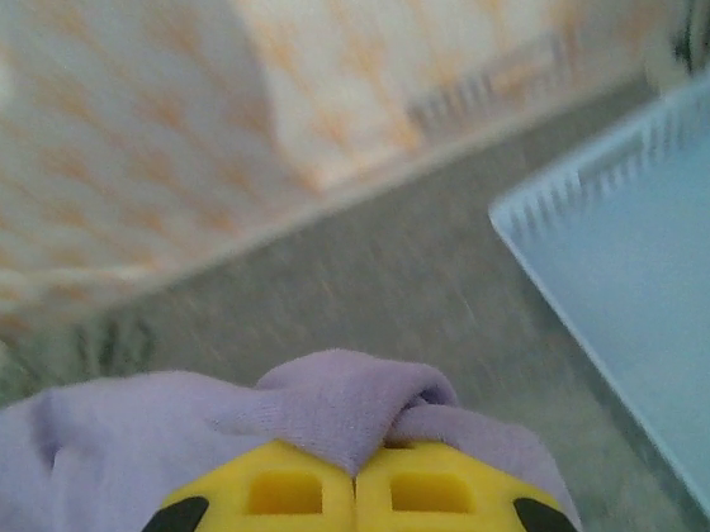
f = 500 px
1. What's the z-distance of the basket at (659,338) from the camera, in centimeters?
43.1 cm
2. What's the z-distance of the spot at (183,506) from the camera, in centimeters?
6.2 cm
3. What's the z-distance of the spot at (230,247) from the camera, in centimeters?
71.2 cm
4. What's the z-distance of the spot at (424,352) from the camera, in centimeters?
52.1 cm
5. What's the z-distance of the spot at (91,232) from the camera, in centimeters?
67.1 cm
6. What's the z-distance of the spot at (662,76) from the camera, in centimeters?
55.5 cm
